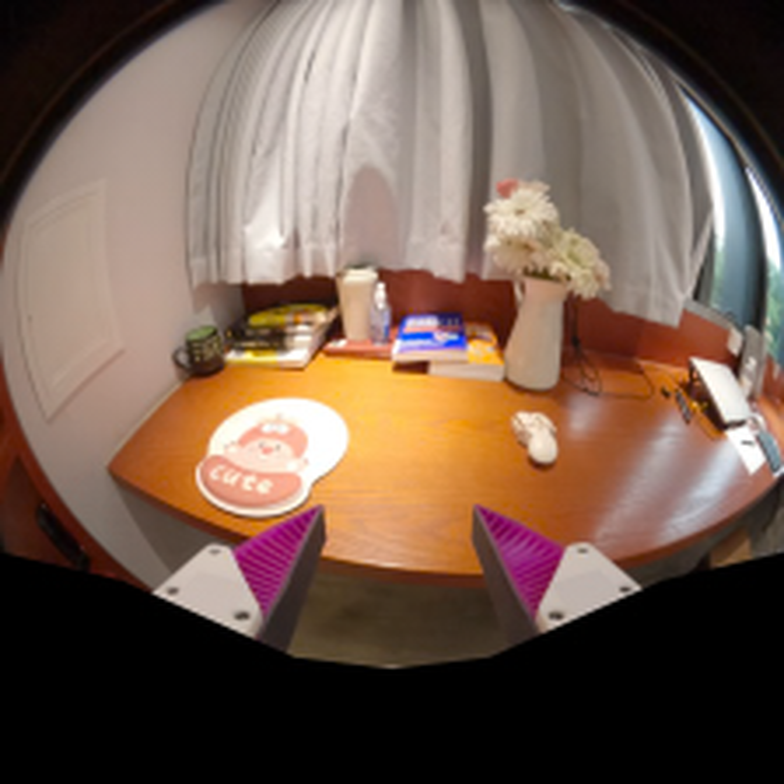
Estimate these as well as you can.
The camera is 308 millimetres above the table.
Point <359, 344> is 25 millimetres above the table.
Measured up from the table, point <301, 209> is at 326 millimetres.
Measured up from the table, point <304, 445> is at 0 millimetres.
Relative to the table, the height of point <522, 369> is 39 millimetres.
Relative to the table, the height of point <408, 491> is 0 millimetres.
